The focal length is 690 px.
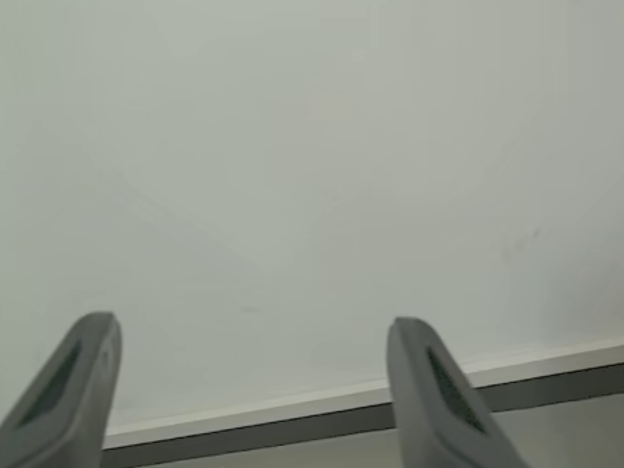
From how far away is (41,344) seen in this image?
30.60 inches

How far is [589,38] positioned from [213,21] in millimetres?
312

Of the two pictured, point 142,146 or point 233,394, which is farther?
point 233,394

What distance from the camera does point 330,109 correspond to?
2.063 feet

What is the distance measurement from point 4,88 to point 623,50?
548mm

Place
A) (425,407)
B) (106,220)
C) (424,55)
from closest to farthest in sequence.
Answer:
(425,407)
(424,55)
(106,220)

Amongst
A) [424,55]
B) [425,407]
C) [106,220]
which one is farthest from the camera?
[106,220]

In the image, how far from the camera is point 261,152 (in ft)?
2.140

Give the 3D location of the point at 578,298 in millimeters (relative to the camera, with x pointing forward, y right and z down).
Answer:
(698, 265, 65)

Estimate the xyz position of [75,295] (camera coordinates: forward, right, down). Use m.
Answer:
(0.741, -0.263, 0.068)

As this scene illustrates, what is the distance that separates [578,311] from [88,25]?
54.4cm

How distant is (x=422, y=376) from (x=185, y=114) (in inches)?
22.66

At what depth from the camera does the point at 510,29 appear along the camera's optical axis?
23.15 inches

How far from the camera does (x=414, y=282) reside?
70.2 centimetres

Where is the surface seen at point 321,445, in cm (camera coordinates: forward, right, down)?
(80.0, 1.0, 25.2)

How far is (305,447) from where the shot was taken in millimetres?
803

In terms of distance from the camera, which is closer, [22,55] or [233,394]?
[22,55]

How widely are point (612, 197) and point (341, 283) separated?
26.4cm

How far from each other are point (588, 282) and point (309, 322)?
0.923ft

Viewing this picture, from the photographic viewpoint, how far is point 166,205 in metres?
0.684

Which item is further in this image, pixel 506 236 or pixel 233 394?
pixel 233 394

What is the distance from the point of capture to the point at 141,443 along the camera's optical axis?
82.6 centimetres

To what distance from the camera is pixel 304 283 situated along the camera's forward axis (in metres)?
0.714
